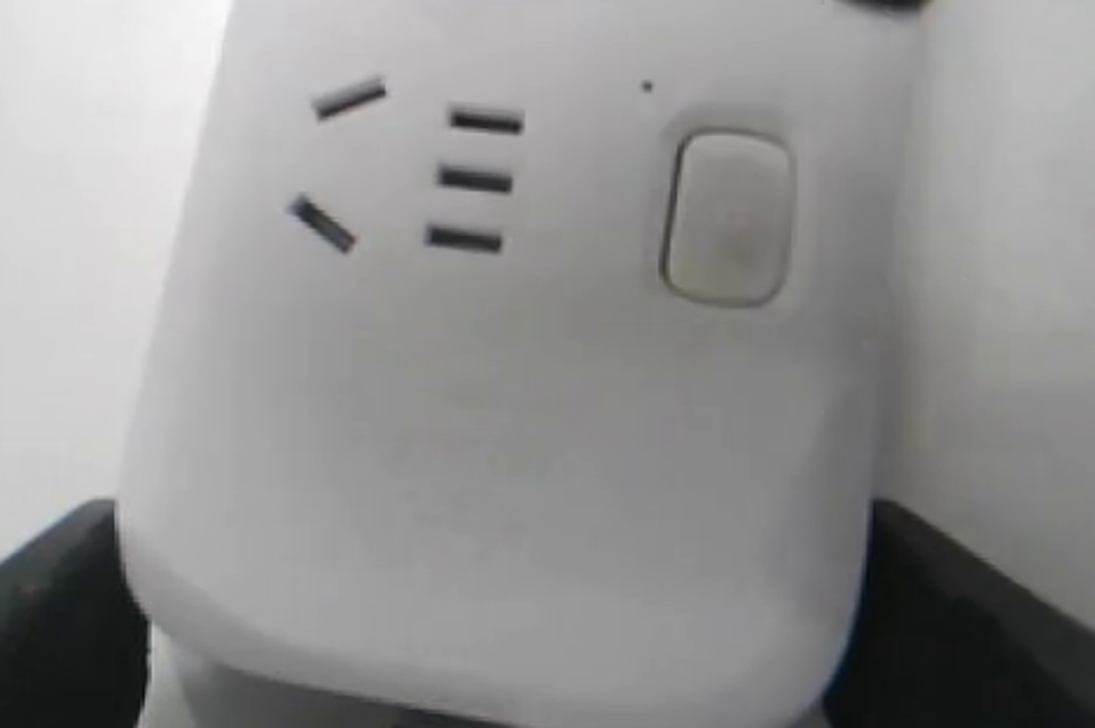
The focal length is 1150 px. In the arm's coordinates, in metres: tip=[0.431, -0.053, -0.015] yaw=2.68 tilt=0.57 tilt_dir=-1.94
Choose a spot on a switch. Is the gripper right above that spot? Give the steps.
Switch: pixel (729, 239)
Spot straight below the gripper: (499, 632)
Gap right in the image ~ 0.022 m
Gap up in the image ~ 0.037 m
Image right, in the arm's axes = (cos(yaw), sin(yaw)) = (cos(2.68), sin(2.68)) = (-0.895, 0.445)
Image up, in the arm's axes = (-sin(yaw), cos(yaw)) = (-0.445, -0.895)
Move = gap right * image right + gap up * image up = 0.022 * (-0.895, 0.445) + 0.037 * (-0.445, -0.895) = (-0.036, -0.023) m
Target = tip + move = (0.431, -0.053) + (-0.036, -0.023) = (0.395, -0.076) m
Length of the move = sqrt((-0.036)**2 + (-0.023)**2) = 0.043 m
Lined up (within 0.02 m)? 0.043 >= 0.02, so no
